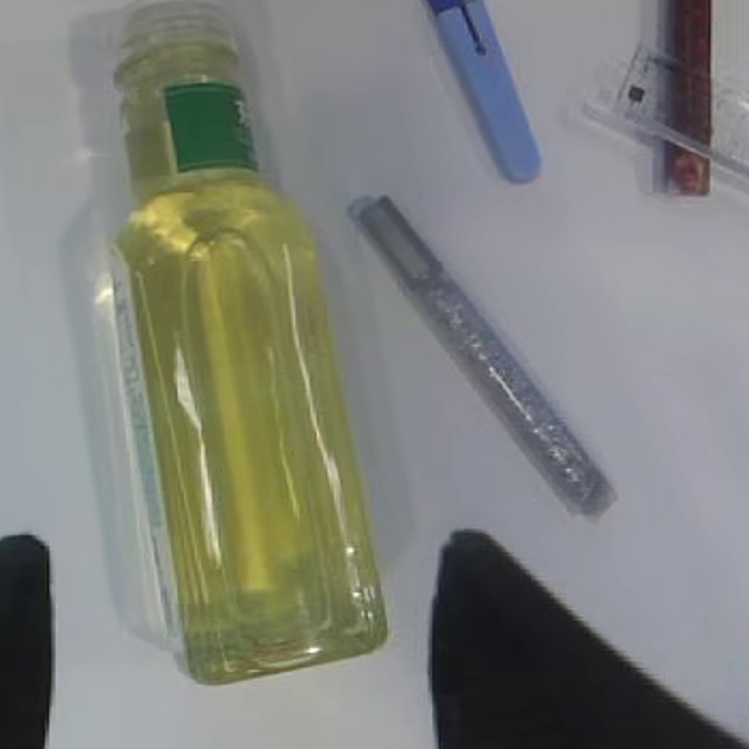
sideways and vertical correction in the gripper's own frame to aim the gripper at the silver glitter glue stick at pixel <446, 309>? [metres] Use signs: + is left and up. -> (-0.071, -0.049)
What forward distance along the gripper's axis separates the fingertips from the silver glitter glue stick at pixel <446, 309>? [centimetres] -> 23.3
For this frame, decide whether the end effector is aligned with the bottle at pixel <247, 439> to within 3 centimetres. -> No.
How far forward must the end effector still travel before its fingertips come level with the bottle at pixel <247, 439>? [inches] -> 6.3
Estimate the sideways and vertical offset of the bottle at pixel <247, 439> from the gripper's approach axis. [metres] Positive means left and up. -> (-0.003, -0.061)
